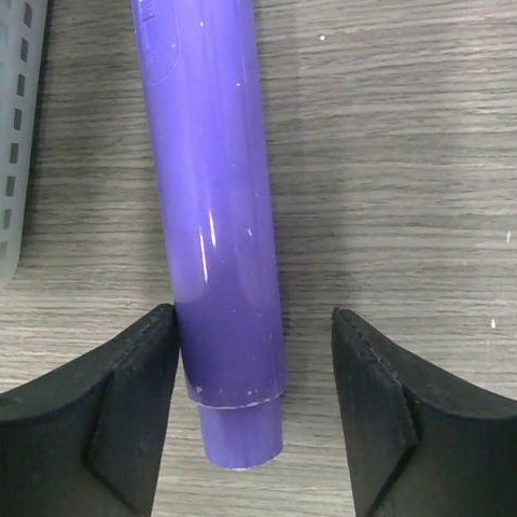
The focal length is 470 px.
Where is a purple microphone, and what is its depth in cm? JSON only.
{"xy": [196, 32], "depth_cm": 11.8}
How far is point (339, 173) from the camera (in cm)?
14.7
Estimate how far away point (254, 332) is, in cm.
13.2
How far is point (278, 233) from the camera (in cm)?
15.2
